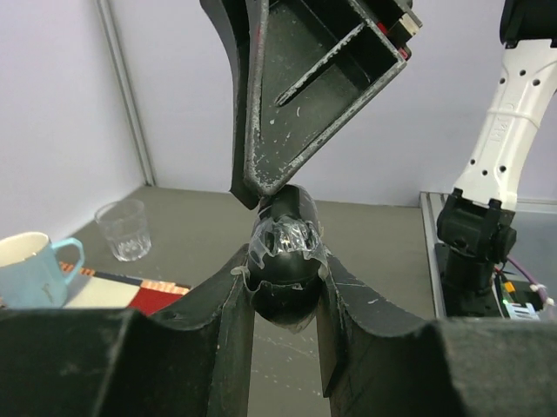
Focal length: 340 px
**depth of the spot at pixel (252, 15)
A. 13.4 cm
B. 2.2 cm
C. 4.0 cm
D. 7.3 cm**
A

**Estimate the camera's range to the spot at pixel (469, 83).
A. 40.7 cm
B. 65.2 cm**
B

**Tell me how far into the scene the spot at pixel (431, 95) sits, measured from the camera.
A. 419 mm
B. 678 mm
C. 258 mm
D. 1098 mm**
B

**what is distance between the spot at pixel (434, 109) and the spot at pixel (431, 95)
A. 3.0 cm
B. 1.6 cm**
A

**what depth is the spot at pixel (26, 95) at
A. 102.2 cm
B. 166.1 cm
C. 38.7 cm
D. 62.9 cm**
D

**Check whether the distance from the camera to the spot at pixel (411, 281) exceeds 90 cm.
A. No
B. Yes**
A

